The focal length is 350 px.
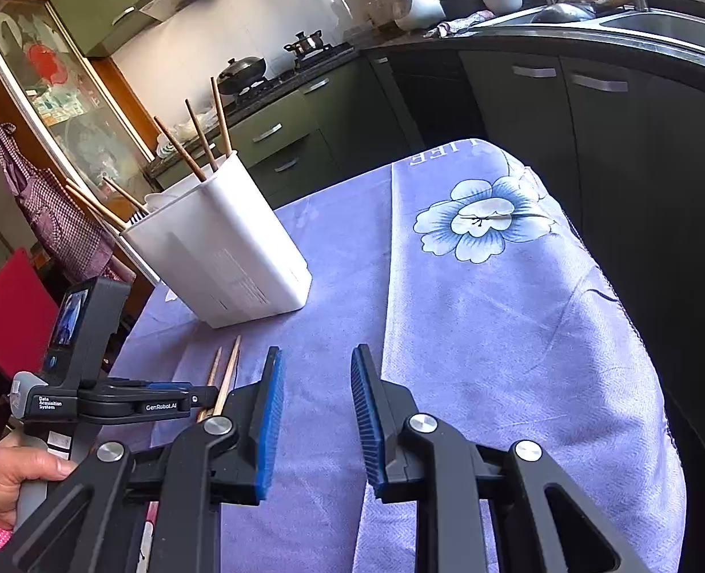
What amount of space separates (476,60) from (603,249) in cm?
55.9

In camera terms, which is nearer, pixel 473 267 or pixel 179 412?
pixel 179 412

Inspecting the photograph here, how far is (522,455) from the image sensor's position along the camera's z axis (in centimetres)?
6.9

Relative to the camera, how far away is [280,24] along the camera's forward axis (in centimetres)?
171.7

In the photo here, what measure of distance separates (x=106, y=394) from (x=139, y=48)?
7.774 ft

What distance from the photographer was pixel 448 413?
0.208 meters

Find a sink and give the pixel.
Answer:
(675, 34)

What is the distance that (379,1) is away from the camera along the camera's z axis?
5.498ft

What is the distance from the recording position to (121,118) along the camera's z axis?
148.4cm

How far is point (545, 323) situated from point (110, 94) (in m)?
2.195

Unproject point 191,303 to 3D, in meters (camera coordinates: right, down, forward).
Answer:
(-0.174, 0.019, 0.355)

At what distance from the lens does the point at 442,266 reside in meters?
0.304

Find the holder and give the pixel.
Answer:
(229,251)

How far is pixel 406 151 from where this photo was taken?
6.077ft

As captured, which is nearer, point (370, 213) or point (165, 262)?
point (165, 262)

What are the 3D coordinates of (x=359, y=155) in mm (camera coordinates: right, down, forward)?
(50, -700, 1800)

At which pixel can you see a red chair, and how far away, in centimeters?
(12, 314), 78.9 centimeters

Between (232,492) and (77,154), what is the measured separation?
62.41 inches

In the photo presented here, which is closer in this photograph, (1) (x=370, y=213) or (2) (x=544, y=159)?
(1) (x=370, y=213)

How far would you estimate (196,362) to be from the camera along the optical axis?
0.354 m
